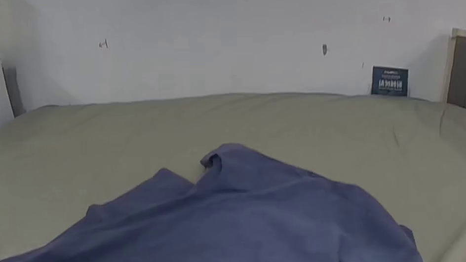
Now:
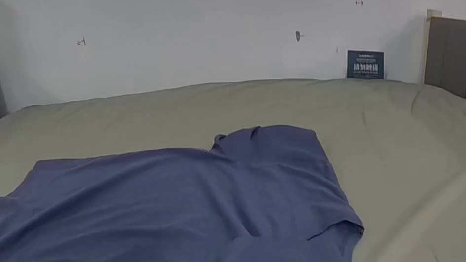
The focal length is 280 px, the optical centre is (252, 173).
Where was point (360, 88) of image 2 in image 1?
[387, 106]
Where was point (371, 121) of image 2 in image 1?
[403, 142]
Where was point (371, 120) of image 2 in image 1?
[402, 141]
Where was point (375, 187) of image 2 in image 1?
[414, 212]
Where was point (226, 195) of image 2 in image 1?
[267, 216]
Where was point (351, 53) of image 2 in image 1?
[376, 69]
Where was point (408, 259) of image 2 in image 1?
out of view
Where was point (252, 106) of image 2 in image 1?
[281, 120]
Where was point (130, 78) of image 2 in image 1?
[151, 83]
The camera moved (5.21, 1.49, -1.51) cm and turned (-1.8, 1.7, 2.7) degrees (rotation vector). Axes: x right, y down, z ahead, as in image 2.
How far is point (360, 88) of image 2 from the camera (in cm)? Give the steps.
In image 1: (387, 106)
Lens distortion: too large to triangulate
Depth by eye ≈ 92.3 cm
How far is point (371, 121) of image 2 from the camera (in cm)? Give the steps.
In image 1: (403, 142)
Lens distortion: too large to triangulate
Depth by eye ≈ 64.0 cm
